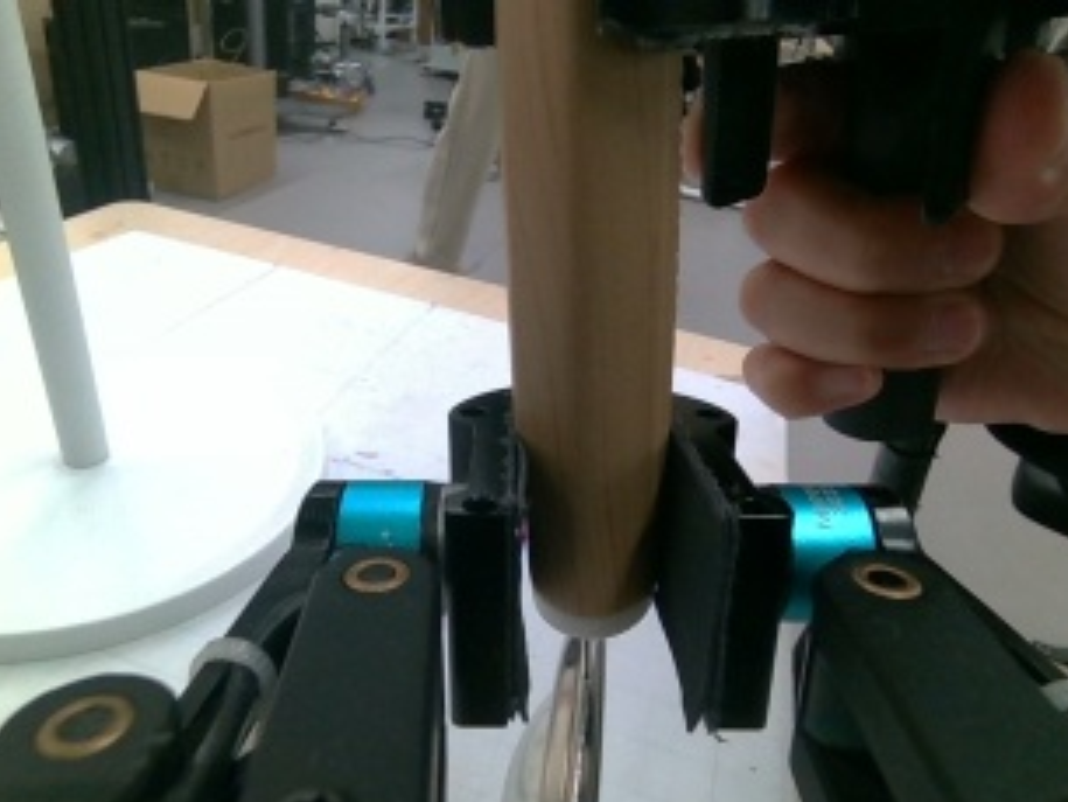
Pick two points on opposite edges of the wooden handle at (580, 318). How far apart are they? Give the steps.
True span ≈ 1.8 cm
Edge pixels: (512, 318), (674, 318)
Apparent span = 674 - 512 = 162 px
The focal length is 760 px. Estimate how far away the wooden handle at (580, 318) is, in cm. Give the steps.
Distance from the camera = focal length · true span / apparent span = 760 · 1.8 / 162 = 8.4 cm
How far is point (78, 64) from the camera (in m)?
1.194
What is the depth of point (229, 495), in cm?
32.3
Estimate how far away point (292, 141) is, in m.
3.210
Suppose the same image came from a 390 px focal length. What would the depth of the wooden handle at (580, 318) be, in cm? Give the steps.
Distance from the camera = focal length · true span / apparent span = 390 · 1.8 / 162 = 4.3 cm
